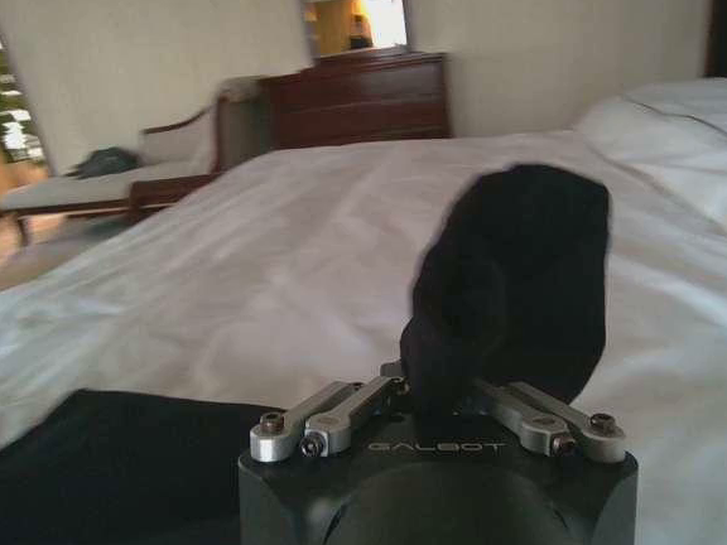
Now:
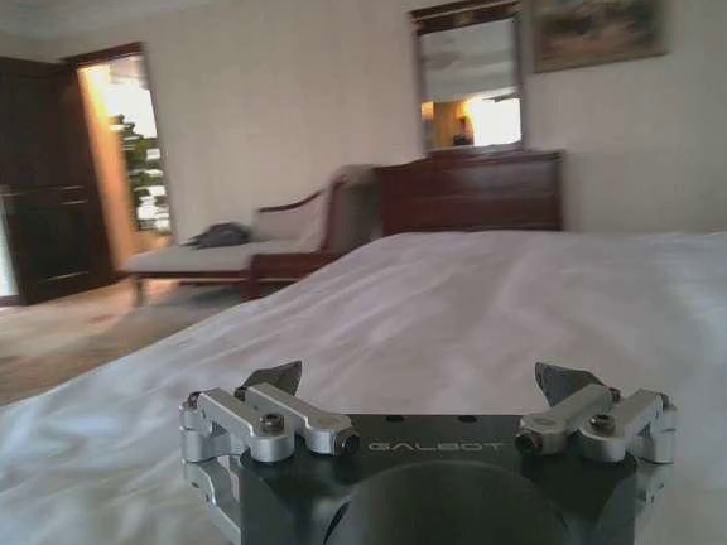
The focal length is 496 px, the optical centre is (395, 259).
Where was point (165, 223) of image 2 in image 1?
[39, 152]
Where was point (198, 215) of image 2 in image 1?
[76, 141]
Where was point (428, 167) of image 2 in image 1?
[315, 75]
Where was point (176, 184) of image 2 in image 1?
[43, 108]
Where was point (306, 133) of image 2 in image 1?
[182, 43]
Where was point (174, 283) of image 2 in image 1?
[61, 217]
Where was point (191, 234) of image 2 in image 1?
[70, 162]
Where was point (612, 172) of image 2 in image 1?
[495, 72]
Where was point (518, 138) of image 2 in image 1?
[403, 40]
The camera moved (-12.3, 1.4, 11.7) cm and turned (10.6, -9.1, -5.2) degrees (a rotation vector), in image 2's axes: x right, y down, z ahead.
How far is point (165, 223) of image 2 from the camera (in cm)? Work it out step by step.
Same point in image 1: (39, 152)
Lens distortion: small
Corrected for the turn = (39, 152) rotated by (-10.6, 9.1, 5.2) degrees = (160, 226)
Shift in x = 160 − 165 = -5 px, too small to triangulate
Estimated depth ≈ 441.4 cm
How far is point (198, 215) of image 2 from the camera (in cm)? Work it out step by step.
Same point in image 1: (76, 141)
Lens distortion: small
Corrected for the turn = (76, 141) rotated by (-10.6, 9.1, 5.2) degrees = (192, 219)
Shift in x = 192 − 198 = -6 px, too small to triangulate
Estimated depth ≈ 423.6 cm
